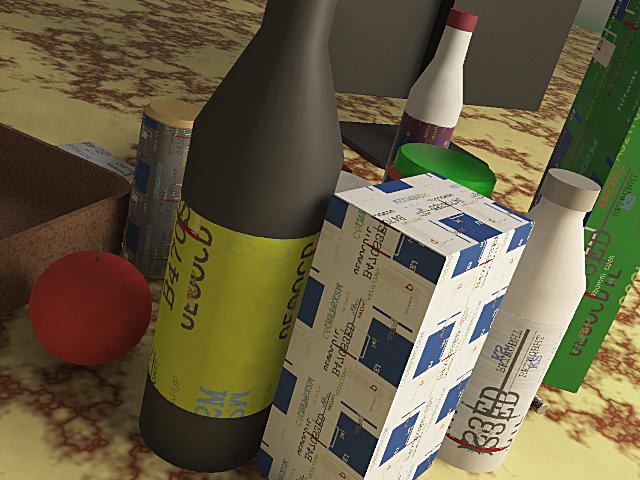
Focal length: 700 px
> Give me the depth of the bottle at pixel <524, 327>.
A. 11.9 centimetres B. 22.0 centimetres C. 40.4 centimetres
C
> Measure the box at pixel <389, 329> to the bottle at pixel <524, 327>, straight line.
A. 11.5 centimetres B. 6.6 centimetres
A
> Please tell me the depth of the can at pixel <157, 184> as seen from the camera.
A. 12.8 centimetres B. 25.8 centimetres C. 6.3 centimetres D. 51.9 centimetres
D
> camera to the box at pixel <389, 329> longer than camera to the spot at <24, 217>?
A. No B. Yes
A
> Pick the farther one: the spot at <128, 158> or the spot at <380, 371>.
A. the spot at <380, 371> B. the spot at <128, 158>
B
> is the spot at <257, 425> behind the spot at <517, 97> depth-wise
A. Yes B. No
B
